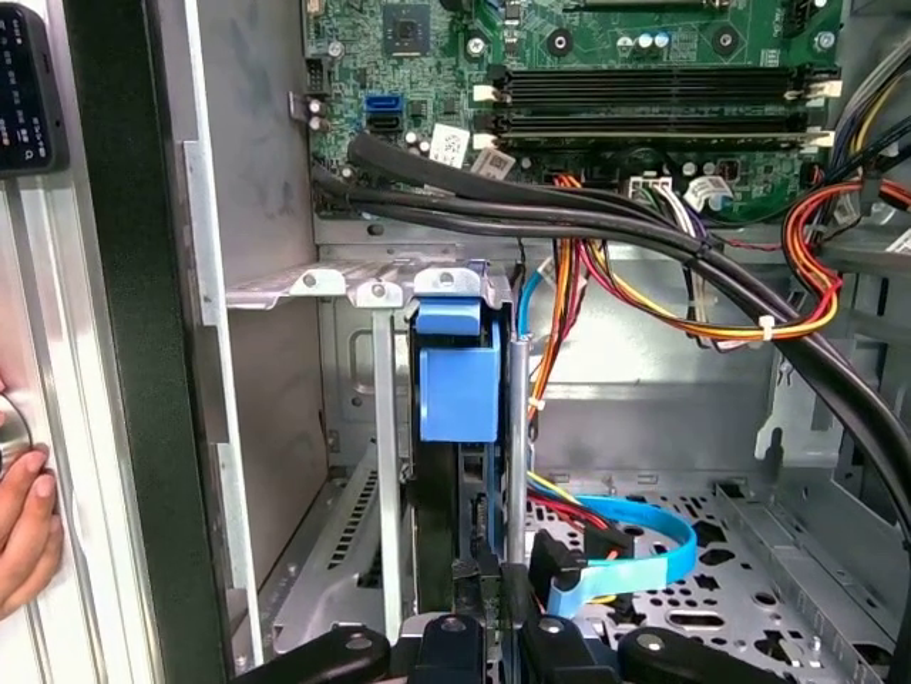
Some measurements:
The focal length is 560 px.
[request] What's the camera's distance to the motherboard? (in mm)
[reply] 255
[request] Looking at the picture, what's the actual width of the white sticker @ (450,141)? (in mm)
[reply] 13
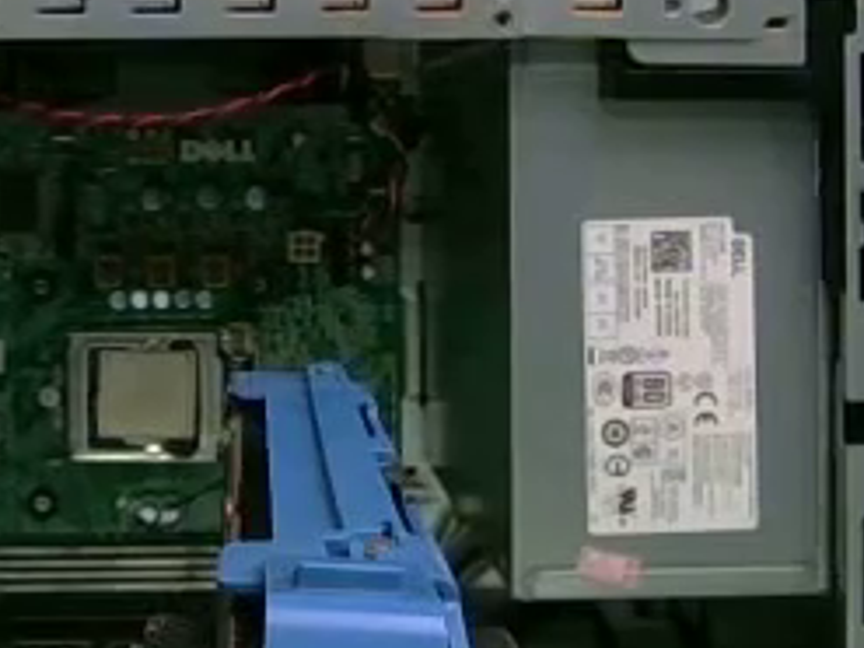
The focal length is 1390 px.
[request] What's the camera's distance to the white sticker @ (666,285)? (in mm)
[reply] 340
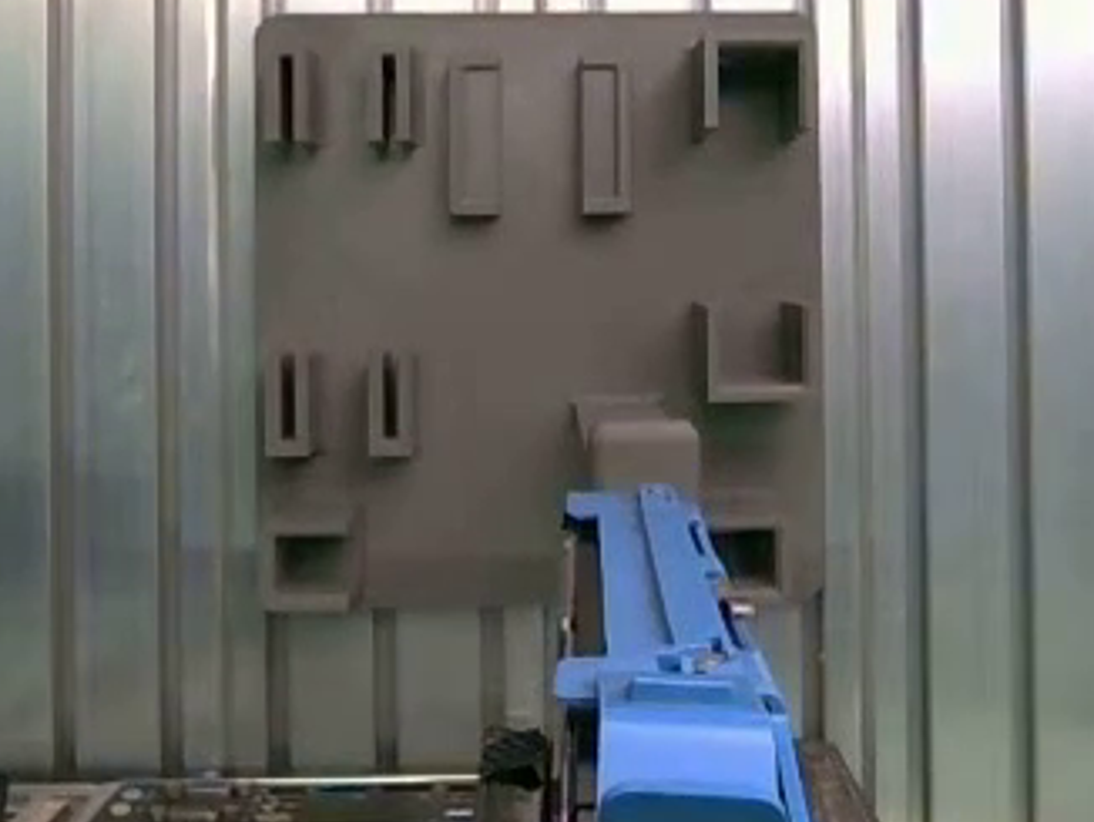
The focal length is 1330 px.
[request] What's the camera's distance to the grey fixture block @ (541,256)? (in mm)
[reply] 483
